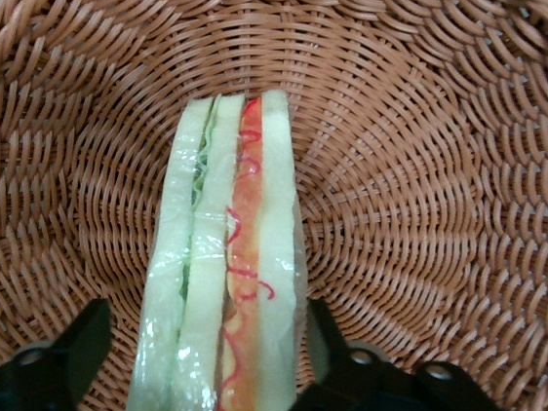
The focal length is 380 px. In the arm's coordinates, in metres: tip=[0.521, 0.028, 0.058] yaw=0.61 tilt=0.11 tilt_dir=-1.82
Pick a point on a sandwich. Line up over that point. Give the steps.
Sandwich: pixel (227, 272)
Going straight down, the gripper lands at: (211, 309)
Offset right in the image ≈ 0.011 m
Offset up in the image ≈ 0.031 m
Image right, in the arm's axes = (cos(yaw), sin(yaw)) = (cos(0.61), sin(0.61)) = (0.820, 0.573)
Image up, in the arm's axes = (-sin(yaw), cos(yaw)) = (-0.573, 0.820)
Move = offset right × image right + offset up × image up = 0.011 × (0.820, 0.573) + 0.031 × (-0.573, 0.820) = (-0.009, 0.032) m
Target = tip + move = (0.521, 0.028) + (-0.009, 0.032) = (0.512, 0.060) m
Distance to move = √((-0.009)² + 0.032²) = 0.033 m
Lined up before moving (within 0.02 m)? 0.033 ≥ 0.02, so no
